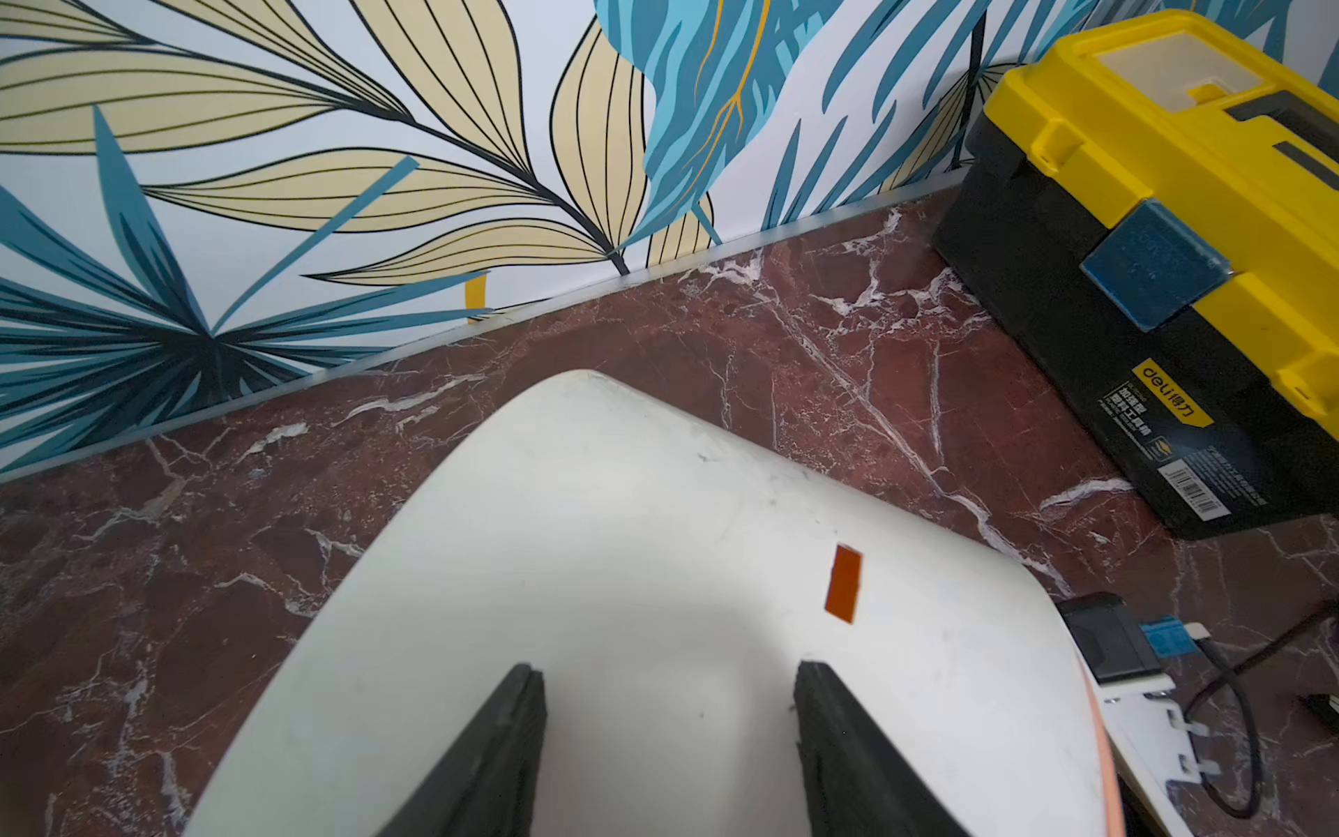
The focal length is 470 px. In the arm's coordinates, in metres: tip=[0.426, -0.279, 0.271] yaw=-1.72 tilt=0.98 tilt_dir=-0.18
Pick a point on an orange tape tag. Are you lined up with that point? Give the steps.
Orange tape tag: pixel (844, 582)
Where the gripper would land if lowered vertically: (668, 682)
Gap right in the picture ≈ 0.044 m
Gap up in the picture ≈ 0.020 m
Picture right, in the arm's axes = (cos(yaw), sin(yaw)) = (cos(-1.72), sin(-1.72)) = (-0.149, -0.989)
Picture up, in the arm's axes = (-sin(yaw), cos(yaw)) = (0.989, -0.149)
Move = gap right · picture right + gap up · picture up = 0.044 · (-0.149, -0.989) + 0.020 · (0.989, -0.149) = (0.013, -0.046) m
Goal = tip + move = (0.426, -0.279) + (0.013, -0.046) = (0.439, -0.325) m
Distance to move = √(0.013² + (-0.046)²) = 0.048 m
Lined up (within 0.02 m)? 0.048 ≥ 0.02, so no
